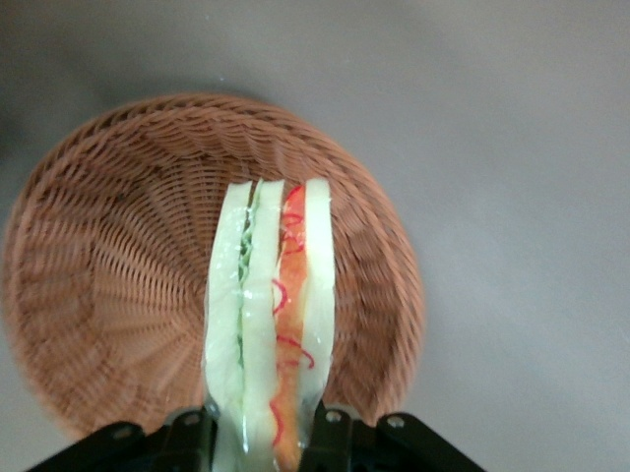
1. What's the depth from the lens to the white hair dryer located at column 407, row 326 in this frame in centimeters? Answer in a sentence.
I can't see the white hair dryer here.
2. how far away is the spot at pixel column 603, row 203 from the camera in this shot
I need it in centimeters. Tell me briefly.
Close to 27.8 cm.
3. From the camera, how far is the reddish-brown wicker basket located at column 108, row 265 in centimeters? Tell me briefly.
About 29.3 cm.
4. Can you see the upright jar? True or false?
false
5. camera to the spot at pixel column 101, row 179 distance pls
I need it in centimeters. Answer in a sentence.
That's 26.5 cm.
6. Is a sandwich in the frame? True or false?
true
